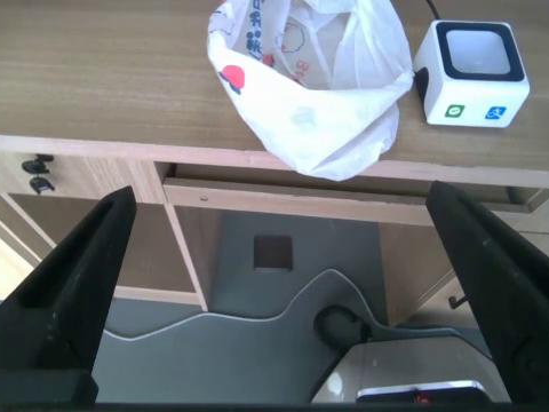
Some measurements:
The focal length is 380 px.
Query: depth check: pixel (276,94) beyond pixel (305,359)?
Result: No.
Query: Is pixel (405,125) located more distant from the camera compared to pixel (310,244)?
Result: No.
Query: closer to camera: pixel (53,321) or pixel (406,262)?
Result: Pixel (53,321).
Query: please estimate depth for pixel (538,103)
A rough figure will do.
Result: 50 centimetres.
